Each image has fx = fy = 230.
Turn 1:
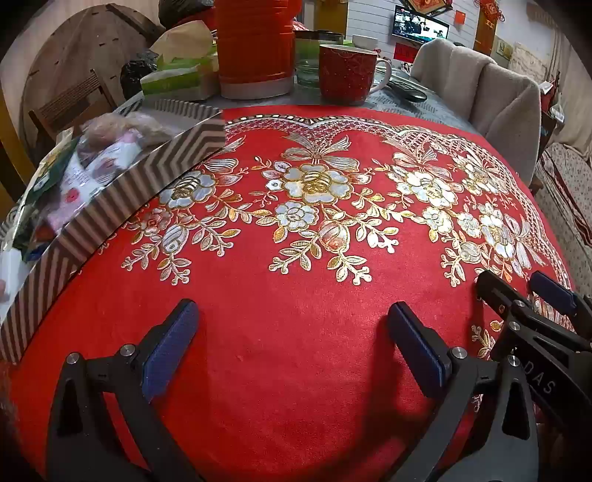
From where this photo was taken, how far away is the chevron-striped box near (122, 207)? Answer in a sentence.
It's about 14.0 cm away.
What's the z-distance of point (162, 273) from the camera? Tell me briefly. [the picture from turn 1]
Maybe 12.4 cm.
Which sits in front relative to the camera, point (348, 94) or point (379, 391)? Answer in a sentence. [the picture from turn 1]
Point (379, 391) sits closer.
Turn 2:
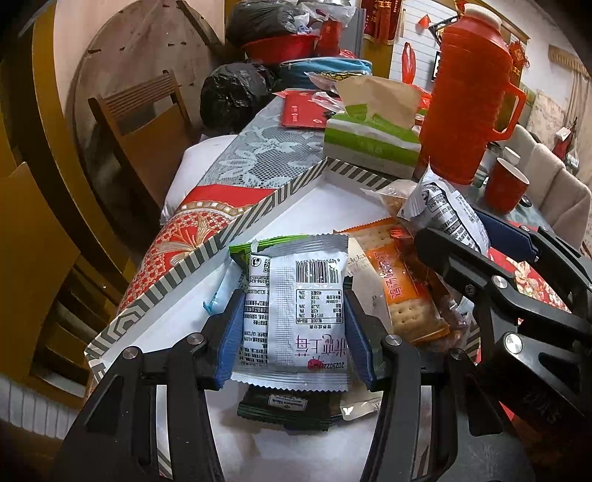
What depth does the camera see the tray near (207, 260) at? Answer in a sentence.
I'd estimate 18.0 cm.
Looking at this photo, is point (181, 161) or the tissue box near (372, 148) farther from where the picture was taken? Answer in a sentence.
Point (181, 161) is the more distant one.
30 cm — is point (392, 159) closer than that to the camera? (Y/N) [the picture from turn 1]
Y.
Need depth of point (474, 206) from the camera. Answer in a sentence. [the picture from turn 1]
That's 16.6 cm.
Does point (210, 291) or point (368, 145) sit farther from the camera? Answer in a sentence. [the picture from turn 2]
My answer is point (368, 145).
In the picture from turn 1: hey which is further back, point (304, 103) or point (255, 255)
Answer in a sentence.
Point (304, 103) is further.
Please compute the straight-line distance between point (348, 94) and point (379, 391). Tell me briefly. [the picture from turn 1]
32.6 cm or so.
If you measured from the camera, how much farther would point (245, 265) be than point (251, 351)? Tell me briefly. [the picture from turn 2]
About 5.9 cm.
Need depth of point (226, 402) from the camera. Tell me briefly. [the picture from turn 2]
12.4 cm or so.
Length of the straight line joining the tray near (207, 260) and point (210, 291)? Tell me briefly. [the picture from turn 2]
About 2.7 cm apart.
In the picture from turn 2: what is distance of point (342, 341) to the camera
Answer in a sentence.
The camera is 10.3 cm from point (342, 341).
